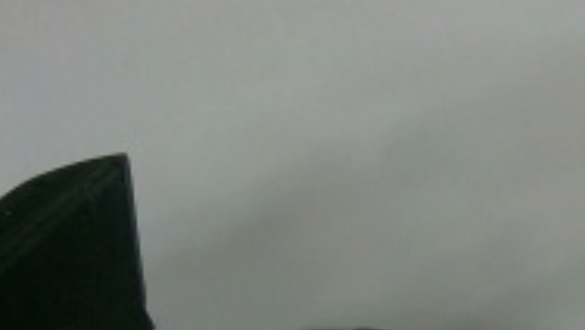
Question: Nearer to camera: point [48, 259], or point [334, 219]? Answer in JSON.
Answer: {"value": "point [48, 259]"}

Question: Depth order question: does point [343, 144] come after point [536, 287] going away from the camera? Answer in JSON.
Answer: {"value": true}

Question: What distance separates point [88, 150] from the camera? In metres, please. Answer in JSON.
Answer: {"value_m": 0.221}

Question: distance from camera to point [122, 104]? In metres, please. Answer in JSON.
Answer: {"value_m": 0.226}

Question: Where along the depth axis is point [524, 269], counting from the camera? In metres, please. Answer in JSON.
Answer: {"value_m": 0.177}

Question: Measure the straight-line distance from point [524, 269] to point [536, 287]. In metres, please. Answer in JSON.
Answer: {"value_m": 0.006}

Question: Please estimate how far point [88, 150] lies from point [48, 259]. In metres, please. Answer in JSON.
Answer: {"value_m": 0.151}

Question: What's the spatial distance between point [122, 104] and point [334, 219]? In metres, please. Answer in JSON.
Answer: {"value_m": 0.080}

